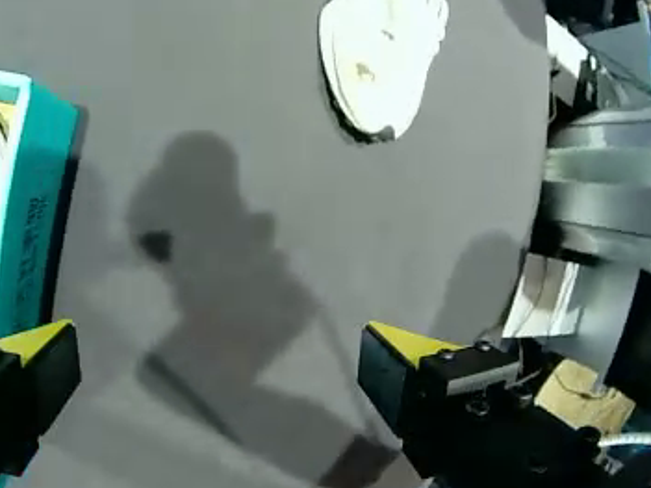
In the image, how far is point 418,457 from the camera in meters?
0.082

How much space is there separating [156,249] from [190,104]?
0.466 feet

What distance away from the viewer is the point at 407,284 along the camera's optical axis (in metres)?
0.468

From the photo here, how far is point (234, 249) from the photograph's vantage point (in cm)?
37.7

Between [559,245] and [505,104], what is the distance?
60.9 cm

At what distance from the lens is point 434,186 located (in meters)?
0.458

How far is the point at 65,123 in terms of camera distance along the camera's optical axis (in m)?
0.262

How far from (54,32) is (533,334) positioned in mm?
1183

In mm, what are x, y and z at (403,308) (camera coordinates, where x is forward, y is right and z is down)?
(473, 97, 80)

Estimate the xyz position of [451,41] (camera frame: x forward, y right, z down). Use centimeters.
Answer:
(43.8, 17.4, -24.6)

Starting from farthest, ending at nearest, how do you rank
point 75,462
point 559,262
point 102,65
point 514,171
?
point 559,262
point 514,171
point 75,462
point 102,65

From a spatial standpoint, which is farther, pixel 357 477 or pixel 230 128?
pixel 357 477

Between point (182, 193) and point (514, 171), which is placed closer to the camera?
point (182, 193)

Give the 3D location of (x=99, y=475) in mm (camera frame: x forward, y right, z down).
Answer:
(371, -257, 307)

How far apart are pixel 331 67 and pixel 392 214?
0.174 metres

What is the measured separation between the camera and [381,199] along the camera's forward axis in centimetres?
43.1

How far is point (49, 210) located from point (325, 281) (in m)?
0.284

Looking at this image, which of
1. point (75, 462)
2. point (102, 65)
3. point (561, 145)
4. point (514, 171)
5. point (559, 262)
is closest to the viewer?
point (102, 65)

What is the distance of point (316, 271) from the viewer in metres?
0.417

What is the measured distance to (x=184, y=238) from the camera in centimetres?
35.6

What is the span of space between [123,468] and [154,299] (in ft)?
0.790

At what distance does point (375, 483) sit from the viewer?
0.540 meters

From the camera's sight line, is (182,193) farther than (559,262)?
No
